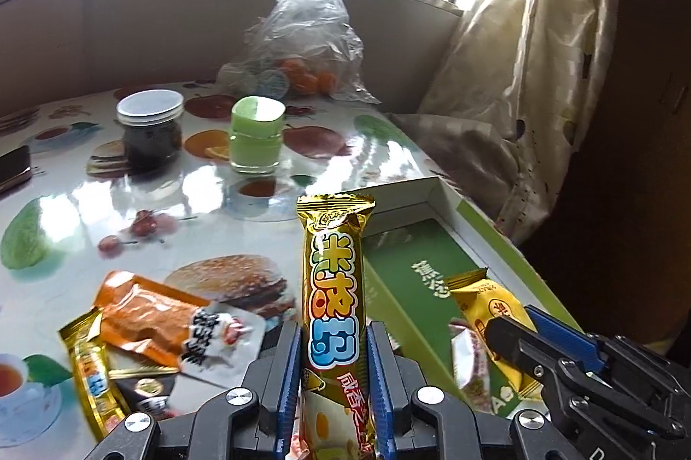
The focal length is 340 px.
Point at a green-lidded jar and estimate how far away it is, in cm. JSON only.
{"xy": [257, 117], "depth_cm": 28.6}
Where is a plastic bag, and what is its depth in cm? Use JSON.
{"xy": [306, 51], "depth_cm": 41.0}
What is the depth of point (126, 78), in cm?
43.0
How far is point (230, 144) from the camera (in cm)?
30.7
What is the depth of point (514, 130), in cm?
57.4
